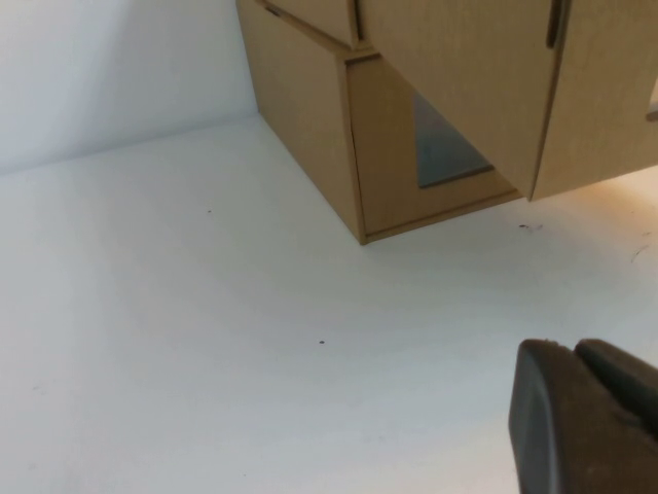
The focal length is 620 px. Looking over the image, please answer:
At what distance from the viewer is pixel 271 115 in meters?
0.619

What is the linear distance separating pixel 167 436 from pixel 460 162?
0.274 meters

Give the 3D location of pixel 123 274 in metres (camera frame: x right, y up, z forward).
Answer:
(-0.151, -0.015, 0.458)

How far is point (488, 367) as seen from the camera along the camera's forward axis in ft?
1.081

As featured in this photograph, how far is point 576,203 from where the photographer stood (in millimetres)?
456

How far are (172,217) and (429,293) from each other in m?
0.242

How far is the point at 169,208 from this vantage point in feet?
1.769

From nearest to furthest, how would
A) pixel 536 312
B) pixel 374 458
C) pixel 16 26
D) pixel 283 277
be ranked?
pixel 374 458 < pixel 536 312 < pixel 283 277 < pixel 16 26

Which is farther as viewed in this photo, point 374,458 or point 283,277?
point 283,277

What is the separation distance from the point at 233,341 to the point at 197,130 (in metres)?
0.375

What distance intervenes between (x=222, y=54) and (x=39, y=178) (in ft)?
0.734

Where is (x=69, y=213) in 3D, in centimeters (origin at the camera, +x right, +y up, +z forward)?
(-23.1, 3.5, 55.7)

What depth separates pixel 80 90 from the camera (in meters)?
0.623

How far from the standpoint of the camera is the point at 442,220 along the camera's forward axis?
0.461m

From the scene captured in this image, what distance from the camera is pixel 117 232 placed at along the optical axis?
51.4 centimetres

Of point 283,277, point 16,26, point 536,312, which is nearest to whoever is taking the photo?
point 536,312

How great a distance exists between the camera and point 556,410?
3.54 inches

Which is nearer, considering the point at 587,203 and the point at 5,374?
the point at 5,374

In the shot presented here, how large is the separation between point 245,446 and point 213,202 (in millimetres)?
275

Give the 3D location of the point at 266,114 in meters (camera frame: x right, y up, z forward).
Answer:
(-0.067, 0.143, 0.646)

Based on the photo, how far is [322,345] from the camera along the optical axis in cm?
36.2

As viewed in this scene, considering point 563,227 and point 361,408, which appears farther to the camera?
point 563,227
